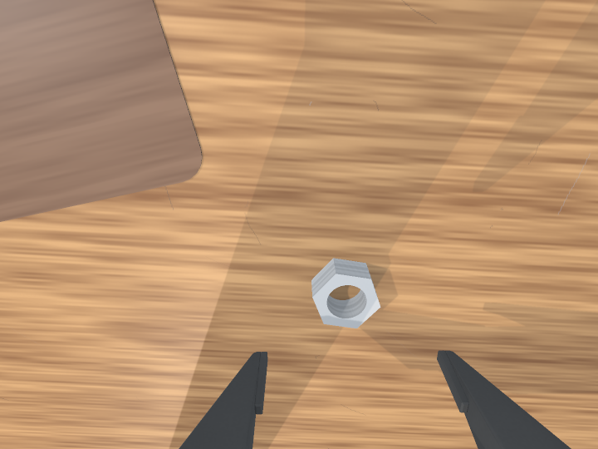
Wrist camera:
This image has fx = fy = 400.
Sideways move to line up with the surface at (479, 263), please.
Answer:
right: 6.1 centimeters
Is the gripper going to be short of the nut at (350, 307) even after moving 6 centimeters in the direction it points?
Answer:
no
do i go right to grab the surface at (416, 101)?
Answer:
yes
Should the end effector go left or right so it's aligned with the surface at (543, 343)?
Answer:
right
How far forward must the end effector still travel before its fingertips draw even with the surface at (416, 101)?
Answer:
4.5 centimeters
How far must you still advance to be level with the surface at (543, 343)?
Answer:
4.4 centimeters
